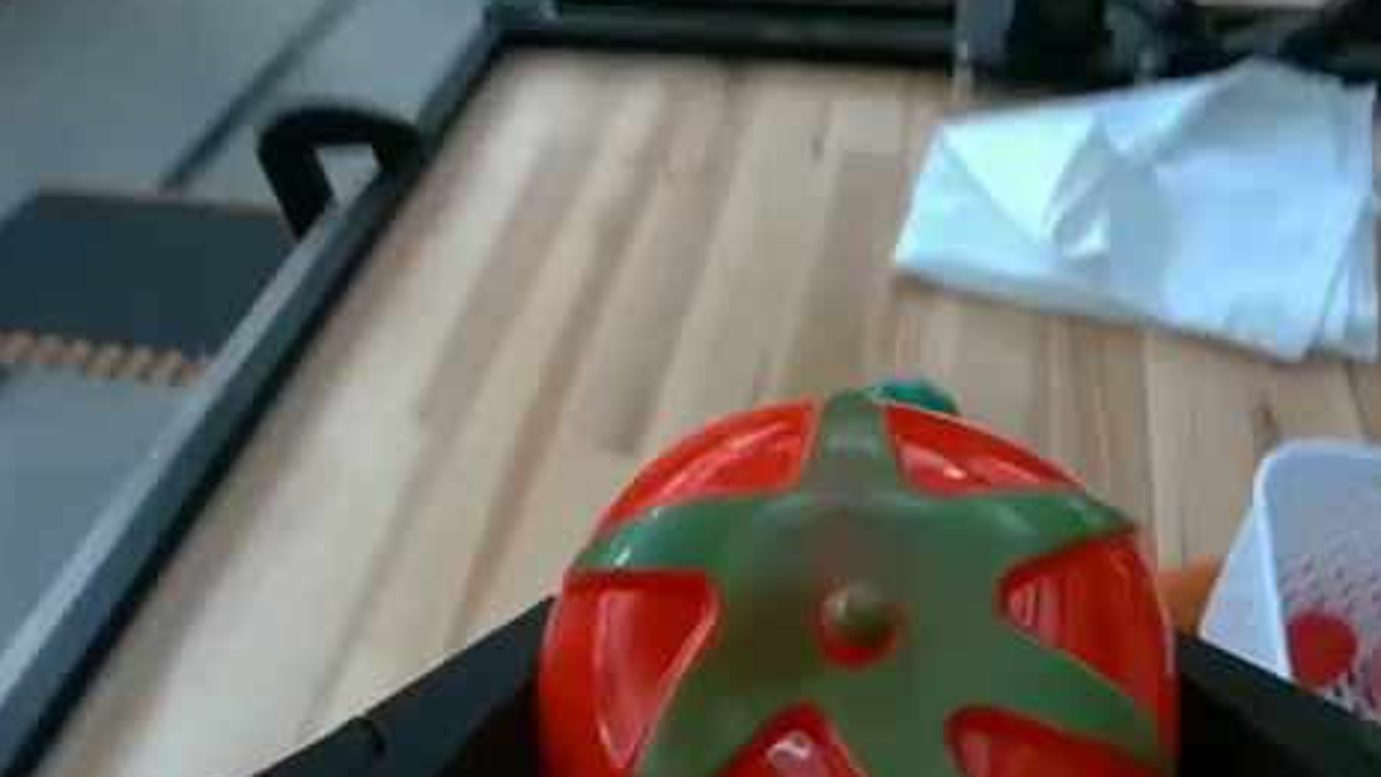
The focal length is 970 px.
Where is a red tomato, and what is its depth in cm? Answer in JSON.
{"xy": [858, 715], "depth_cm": 7.2}
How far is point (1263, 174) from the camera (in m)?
0.515
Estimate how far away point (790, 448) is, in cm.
8.7
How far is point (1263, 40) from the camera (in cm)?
57.2
